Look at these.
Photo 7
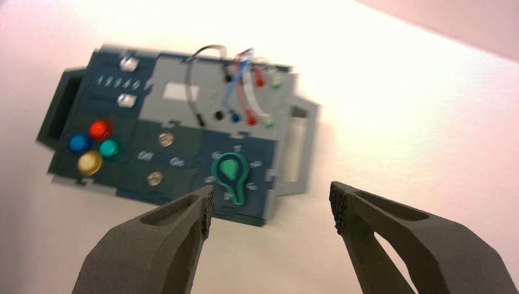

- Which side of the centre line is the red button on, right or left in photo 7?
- Left.
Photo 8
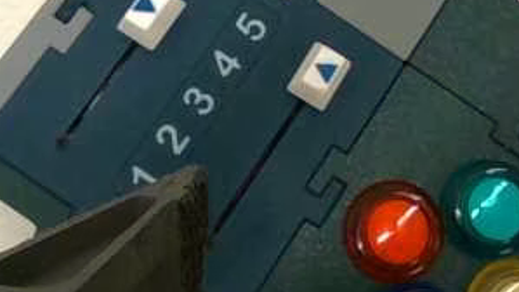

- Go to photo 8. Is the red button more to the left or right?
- Right.
